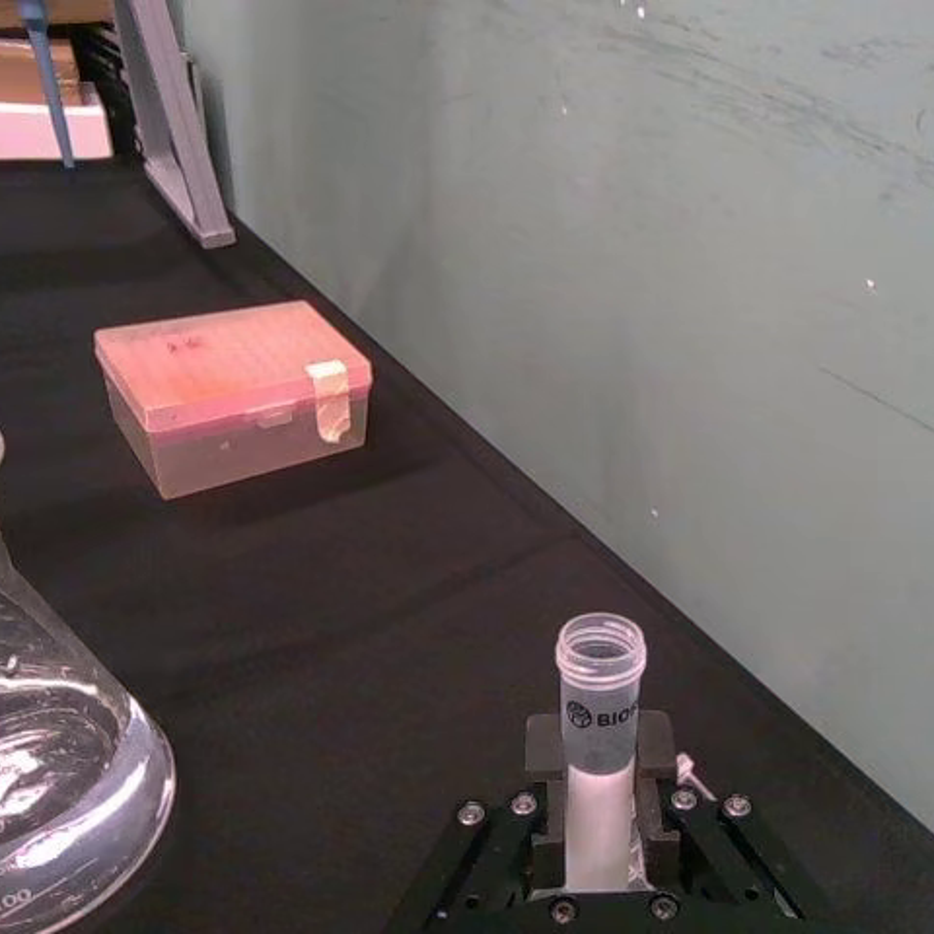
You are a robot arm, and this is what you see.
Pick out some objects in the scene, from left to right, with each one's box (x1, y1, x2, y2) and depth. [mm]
pink plastic box: [95, 302, 372, 498]; 360 mm
grey metal bracket: [115, 0, 235, 249]; 565 mm

